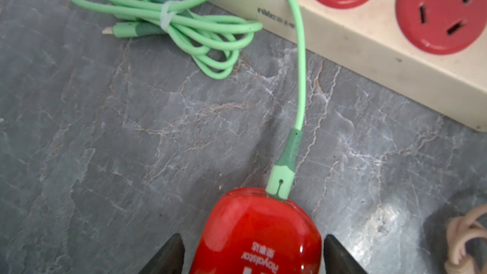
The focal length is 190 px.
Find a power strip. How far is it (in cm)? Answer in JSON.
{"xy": [468, 84], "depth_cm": 7.8}
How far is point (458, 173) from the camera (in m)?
0.10
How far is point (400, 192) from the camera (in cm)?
10.3
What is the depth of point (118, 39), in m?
0.11
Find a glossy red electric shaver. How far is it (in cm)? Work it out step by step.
Pixel: (256, 262)
Endpoints: (197, 249), (321, 249)
Apparent span = 321 − 197 = 124 px
Real span ≈ 4.9 cm
Distance from the camera = focal length × real span / apparent span = 190 × 4.9 / 124 = 7.5 cm
